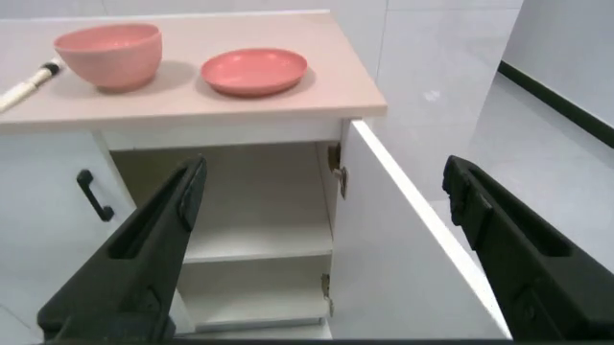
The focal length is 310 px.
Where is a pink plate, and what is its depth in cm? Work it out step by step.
Location: (254, 72)
Edges: (202, 75), (306, 69)
Apparent size = sqrt((306 - 202)**2 + (75 - 69)**2) = 104 px
True size ~ 16.1 cm
Distance = focal length * true size / apparent size = 310 * 16.1 / 104 = 48.0 cm
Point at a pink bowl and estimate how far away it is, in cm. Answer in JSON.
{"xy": [111, 53], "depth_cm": 41.2}
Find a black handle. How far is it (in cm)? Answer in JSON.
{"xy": [106, 212], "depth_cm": 51.8}
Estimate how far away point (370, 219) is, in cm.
41.3
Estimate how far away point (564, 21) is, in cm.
165.5
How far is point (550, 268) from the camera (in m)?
0.071
